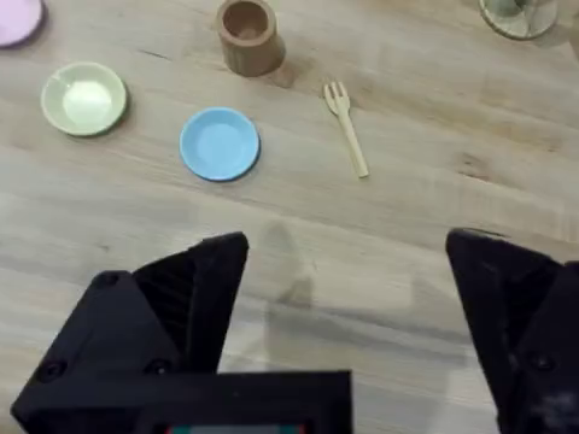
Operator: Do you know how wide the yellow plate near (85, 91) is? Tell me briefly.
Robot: 8.0 cm, roughly.
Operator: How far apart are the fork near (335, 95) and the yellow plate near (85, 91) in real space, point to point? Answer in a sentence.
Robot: They're about 25.8 cm apart.
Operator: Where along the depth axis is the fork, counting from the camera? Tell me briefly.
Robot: Maybe 48.4 cm.
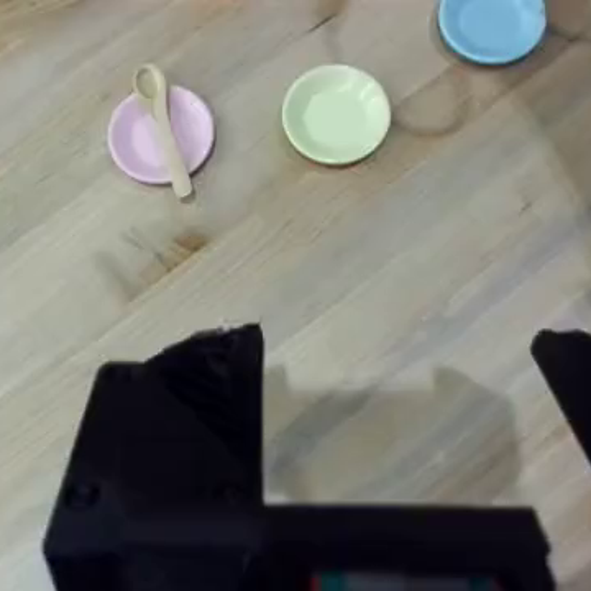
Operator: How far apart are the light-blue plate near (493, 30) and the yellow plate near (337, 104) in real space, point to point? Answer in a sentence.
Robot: They're about 13.2 cm apart.
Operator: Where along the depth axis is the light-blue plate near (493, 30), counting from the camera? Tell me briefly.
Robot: Maybe 45.3 cm.
